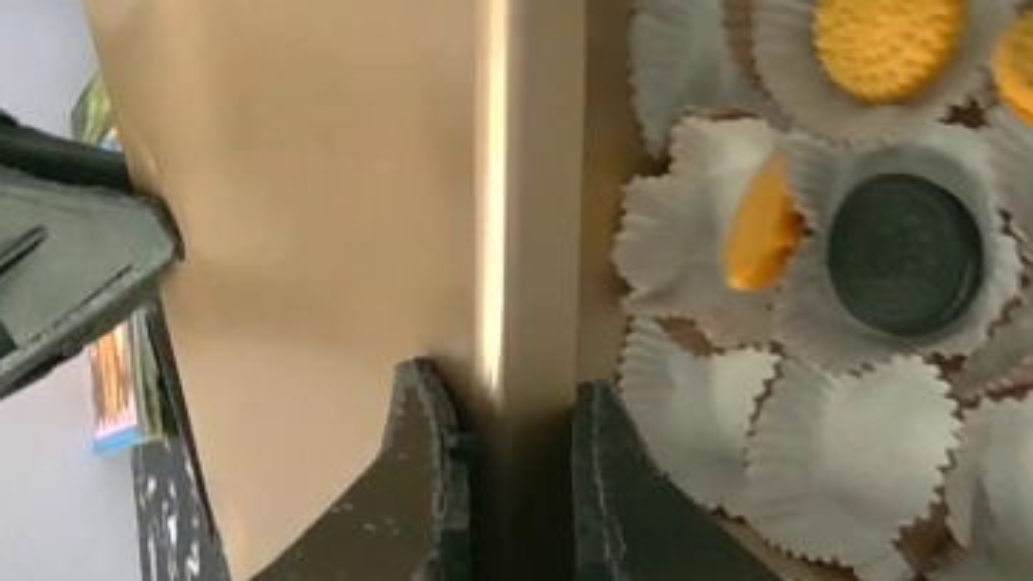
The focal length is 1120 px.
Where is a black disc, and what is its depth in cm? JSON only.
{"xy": [906, 249], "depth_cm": 31.6}
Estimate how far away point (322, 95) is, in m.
0.176
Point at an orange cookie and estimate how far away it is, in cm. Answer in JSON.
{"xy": [892, 1], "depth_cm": 31.8}
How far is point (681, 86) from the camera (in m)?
0.368
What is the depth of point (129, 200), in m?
0.261
